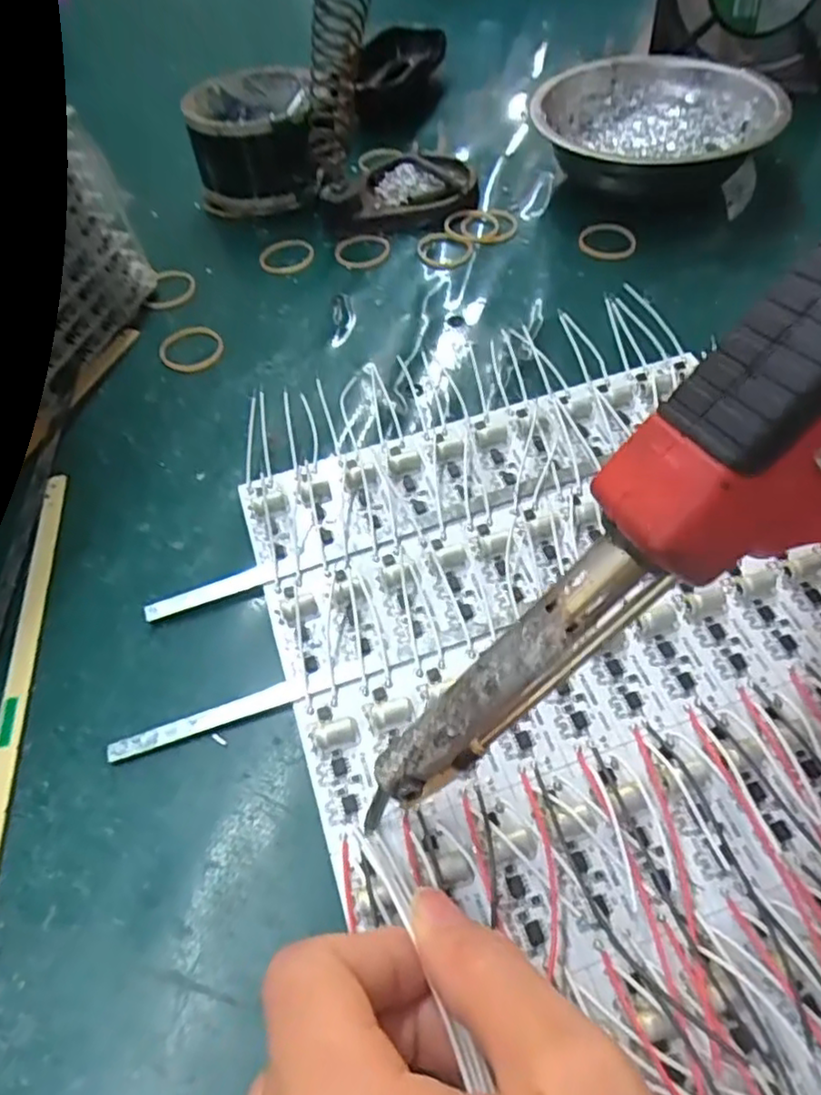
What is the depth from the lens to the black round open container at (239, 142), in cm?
39.8
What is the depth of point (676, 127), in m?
0.345
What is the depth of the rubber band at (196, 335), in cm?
32.3
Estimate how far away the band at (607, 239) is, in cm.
34.9
